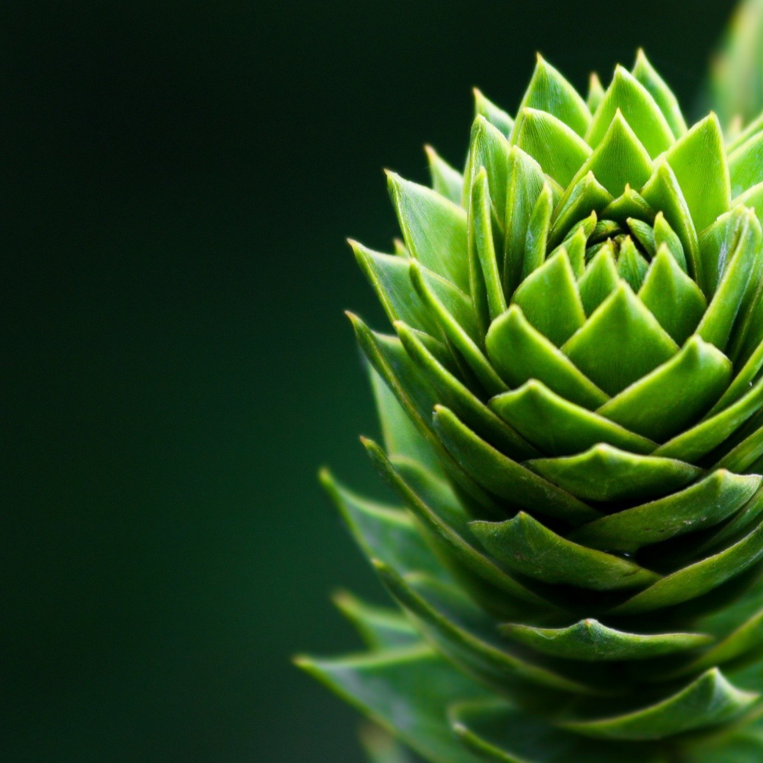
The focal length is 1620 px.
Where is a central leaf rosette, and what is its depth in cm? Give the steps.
Position in the image: (624, 431)
Endpoints: (595, 79), (639, 758)
Apparent size = √((639 − 595)² + (758 − 79)²) = 680 px
Physical size ≈ 8.2 cm
Depth = focal length × physical size ÷ apparent size = 1620 × 8.2 ÷ 680 = 19.5 cm
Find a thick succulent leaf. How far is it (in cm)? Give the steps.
Position in the image: (473, 641)
Endpoints: (375, 565), (585, 695)
Apparent size = √((585 − 375)² + (695 − 565)²) = 247 px
Physical size ≈ 3.1 cm
Depth = focal length × physical size ÷ apparent size = 1620 × 3.1 ÷ 247 = 20.3 cm
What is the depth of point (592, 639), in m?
0.19
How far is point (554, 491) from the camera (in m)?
0.19
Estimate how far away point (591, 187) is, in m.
0.20
